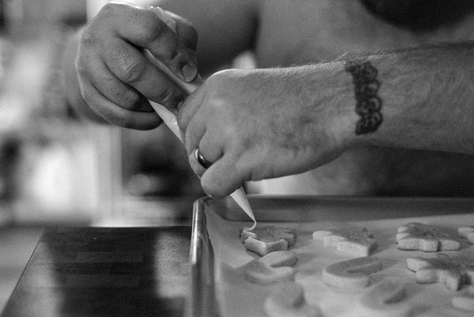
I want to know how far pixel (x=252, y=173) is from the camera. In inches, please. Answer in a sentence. The z-distance from the camera to pixel (x=252, y=173) is 26 inches.
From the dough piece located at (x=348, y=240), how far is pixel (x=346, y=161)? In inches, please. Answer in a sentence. Measured point to point, the dough piece located at (x=348, y=240) and pixel (x=346, y=161) are 12 inches apart.
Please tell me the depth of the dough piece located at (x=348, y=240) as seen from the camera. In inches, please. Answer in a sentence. The dough piece located at (x=348, y=240) is at a depth of 29 inches.
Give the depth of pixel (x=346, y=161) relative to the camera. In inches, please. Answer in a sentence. The distance between the lens and pixel (x=346, y=161) is 40 inches.
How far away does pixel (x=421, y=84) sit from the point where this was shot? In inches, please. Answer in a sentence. The z-distance from the camera to pixel (x=421, y=84) is 26 inches.
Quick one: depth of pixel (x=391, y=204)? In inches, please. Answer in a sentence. Looking through the camera, pixel (x=391, y=204) is about 32 inches away.
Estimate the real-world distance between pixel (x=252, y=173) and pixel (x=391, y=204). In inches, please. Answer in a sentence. Pixel (x=252, y=173) and pixel (x=391, y=204) sit about 9 inches from each other.
